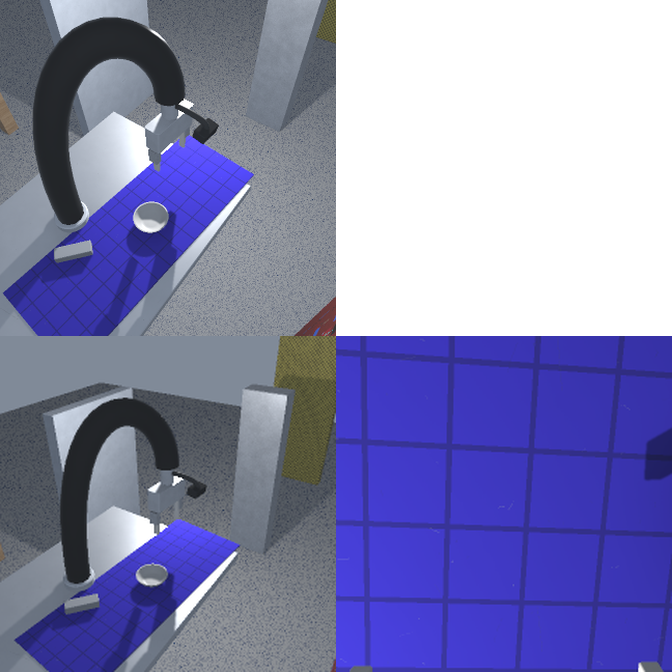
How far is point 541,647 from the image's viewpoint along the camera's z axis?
0.854ft

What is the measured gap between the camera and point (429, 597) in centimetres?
25.1

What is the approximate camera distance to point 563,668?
26.4 cm

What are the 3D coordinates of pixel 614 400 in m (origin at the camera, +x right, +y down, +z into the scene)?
(0.062, -0.058, 0.234)

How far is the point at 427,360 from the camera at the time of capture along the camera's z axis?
0.226m

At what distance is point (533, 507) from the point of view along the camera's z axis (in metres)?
0.244

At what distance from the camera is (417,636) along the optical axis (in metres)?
0.255

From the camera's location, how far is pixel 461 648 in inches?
10.16

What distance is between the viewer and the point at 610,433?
23.7cm

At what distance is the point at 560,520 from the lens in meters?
0.246
